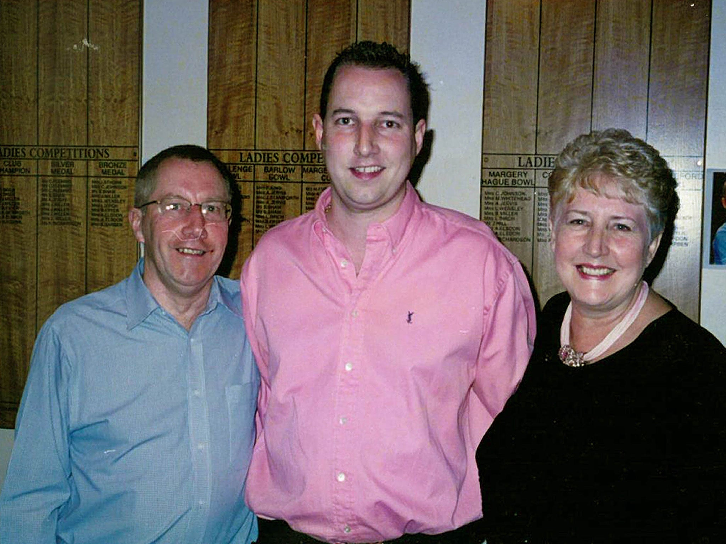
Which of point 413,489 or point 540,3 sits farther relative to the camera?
point 540,3

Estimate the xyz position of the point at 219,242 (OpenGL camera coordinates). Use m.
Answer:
(-0.44, 0.09, -1.85)

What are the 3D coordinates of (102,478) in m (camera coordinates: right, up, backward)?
(-0.72, -0.57, -1.67)

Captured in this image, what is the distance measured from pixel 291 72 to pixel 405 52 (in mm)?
505

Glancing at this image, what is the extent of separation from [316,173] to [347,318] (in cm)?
116

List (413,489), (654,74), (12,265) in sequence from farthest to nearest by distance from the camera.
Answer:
(12,265), (654,74), (413,489)

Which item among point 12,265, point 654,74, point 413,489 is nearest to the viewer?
point 413,489

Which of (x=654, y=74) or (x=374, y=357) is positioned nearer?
(x=374, y=357)

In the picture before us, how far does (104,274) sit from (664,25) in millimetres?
2635

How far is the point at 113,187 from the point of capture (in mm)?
2830

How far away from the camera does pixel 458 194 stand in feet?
8.48

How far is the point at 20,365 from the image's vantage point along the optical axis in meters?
2.88

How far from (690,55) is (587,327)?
4.76 feet

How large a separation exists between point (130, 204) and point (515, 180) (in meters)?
1.75

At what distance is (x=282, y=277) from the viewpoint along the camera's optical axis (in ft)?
5.95

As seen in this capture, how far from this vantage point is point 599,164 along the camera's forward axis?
57.7 inches

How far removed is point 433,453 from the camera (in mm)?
1600

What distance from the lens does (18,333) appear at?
9.48 feet

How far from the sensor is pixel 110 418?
5.53ft

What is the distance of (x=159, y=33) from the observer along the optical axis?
9.08 ft

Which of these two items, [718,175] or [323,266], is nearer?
[323,266]

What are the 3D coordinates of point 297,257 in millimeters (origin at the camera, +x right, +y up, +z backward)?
(-195, 43, -1820)

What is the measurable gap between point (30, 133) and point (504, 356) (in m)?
2.48
